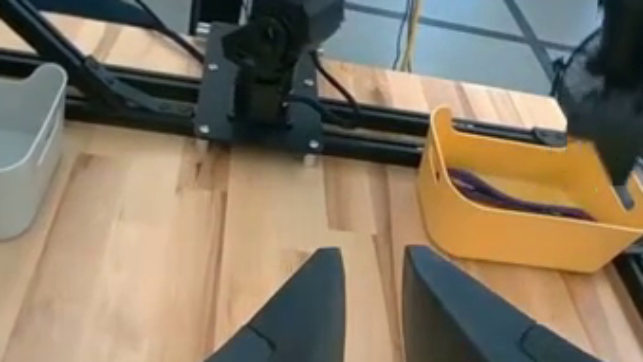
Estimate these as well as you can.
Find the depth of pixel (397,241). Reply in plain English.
The depth of pixel (397,241) is 56.0 cm.
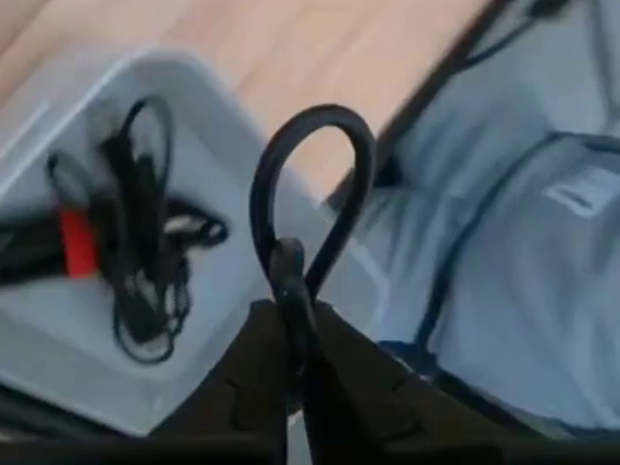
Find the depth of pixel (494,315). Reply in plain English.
The depth of pixel (494,315) is 70.5 cm.
